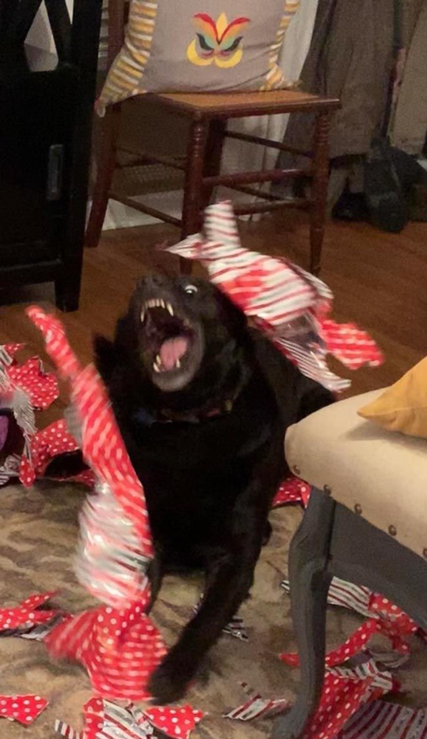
What is the depth value of the red polka dot wrapping paper seen at <278, 300>?
Its depth is about 1.84 meters.

Which sits closer to the camera, point <200, 625> or the carved wooden chair leg seen at <318, 190>, in this frame?
Point <200, 625> sits closer.

Who's closer to the camera, point <263, 432> or the torn wrapping paper scrap seen at <107, 543>?
The torn wrapping paper scrap seen at <107, 543> is closer to the camera.

Report the depth value at the dog's collar seen at <184, 415>.
Depth: 2.00 meters.

